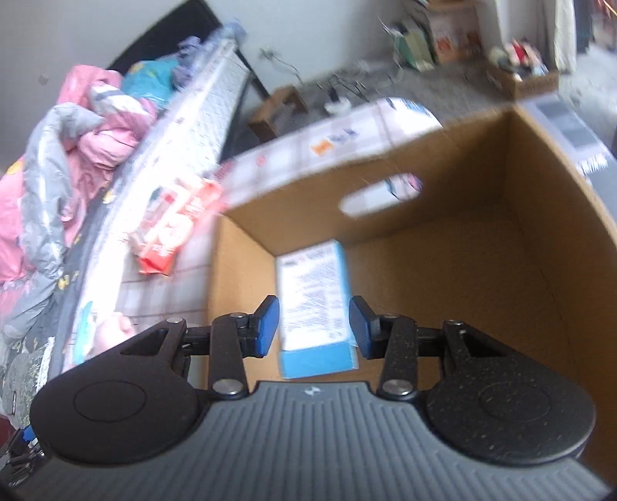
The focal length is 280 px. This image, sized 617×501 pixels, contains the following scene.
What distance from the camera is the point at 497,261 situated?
22.3 cm

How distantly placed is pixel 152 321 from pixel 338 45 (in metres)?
1.725

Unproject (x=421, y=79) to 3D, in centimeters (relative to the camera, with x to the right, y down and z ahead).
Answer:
(53.2, -76.6, 120.2)

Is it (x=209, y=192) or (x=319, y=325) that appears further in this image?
(x=209, y=192)

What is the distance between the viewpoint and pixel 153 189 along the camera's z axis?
0.638 meters

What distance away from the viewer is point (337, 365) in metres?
0.220

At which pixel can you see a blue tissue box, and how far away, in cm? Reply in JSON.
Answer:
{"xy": [314, 308], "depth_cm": 25.9}

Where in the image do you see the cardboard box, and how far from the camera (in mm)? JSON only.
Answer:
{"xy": [501, 269], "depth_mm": 217}

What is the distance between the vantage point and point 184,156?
807mm

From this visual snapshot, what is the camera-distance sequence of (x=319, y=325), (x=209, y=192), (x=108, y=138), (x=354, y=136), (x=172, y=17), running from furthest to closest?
(x=172, y=17) → (x=108, y=138) → (x=209, y=192) → (x=354, y=136) → (x=319, y=325)

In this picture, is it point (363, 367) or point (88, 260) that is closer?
point (363, 367)

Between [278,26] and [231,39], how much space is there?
316 millimetres

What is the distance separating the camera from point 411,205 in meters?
0.261

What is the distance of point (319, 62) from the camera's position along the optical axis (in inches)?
61.55

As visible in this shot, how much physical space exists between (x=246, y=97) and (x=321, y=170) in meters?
1.509

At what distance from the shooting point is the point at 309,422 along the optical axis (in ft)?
0.149

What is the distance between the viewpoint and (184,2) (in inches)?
43.62

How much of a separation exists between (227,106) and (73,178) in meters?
0.739

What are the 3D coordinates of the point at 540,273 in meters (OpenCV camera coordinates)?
(0.201, 0.034, 0.195)
